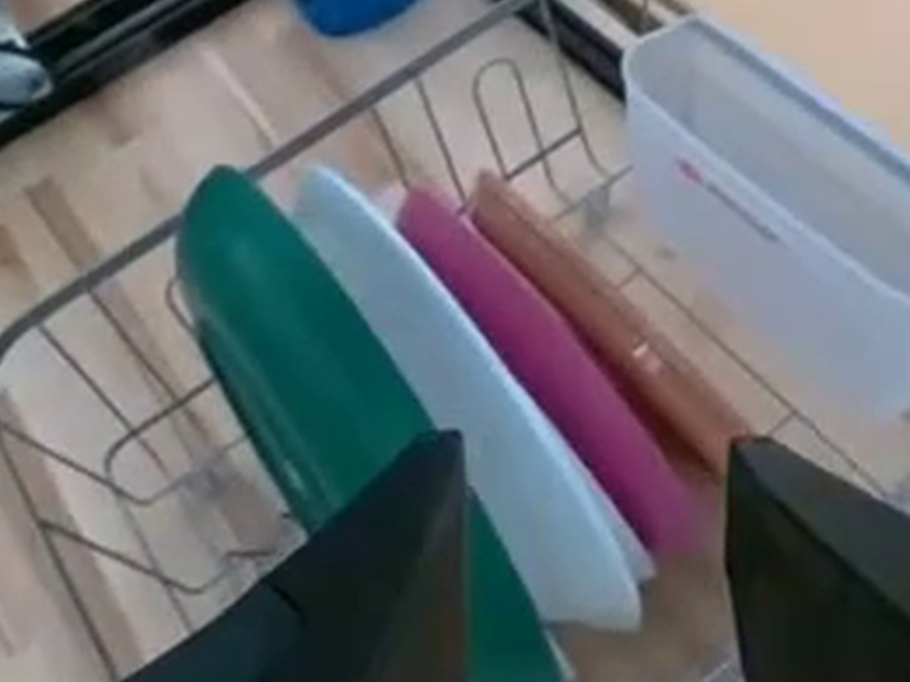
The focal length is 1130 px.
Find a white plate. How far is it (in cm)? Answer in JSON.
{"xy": [544, 501], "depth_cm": 36.5}
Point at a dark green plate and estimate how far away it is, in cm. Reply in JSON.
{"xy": [320, 396], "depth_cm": 35.5}
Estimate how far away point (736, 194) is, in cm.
48.7
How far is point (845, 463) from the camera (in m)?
0.546
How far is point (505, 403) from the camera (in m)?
0.361
